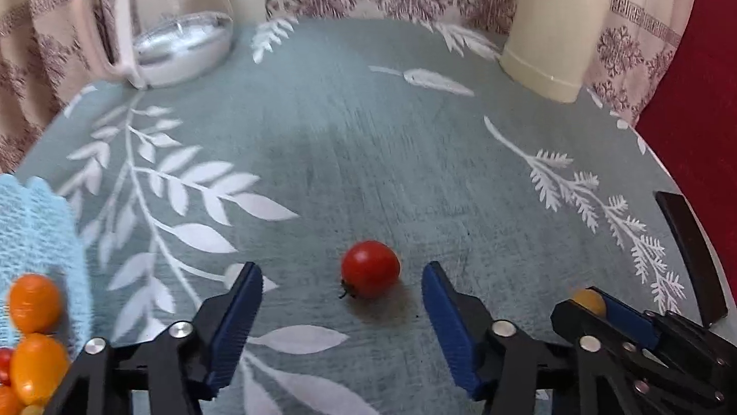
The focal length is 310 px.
[request] How much jaw opening does the glossy round red tomato at (370, 268) require? Measure in centimetres. Roughly is fine. Reply in plain English.
[reply] Somewhere near 3 cm.
[request] What depth would a depth sensor at the camera report for the glossy round red tomato at (370, 268)? Measure in centimetres. Roughly is fine. Reply in plain English.
[reply] Maybe 14 cm.
